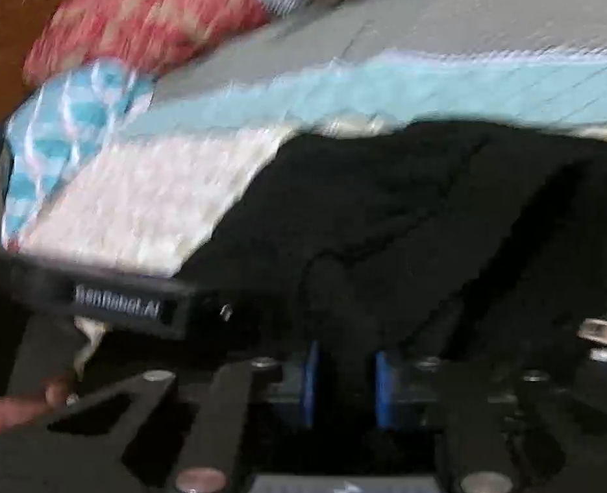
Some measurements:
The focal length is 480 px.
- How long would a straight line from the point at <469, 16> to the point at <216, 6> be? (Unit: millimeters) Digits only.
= 446
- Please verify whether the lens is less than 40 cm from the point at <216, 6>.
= no
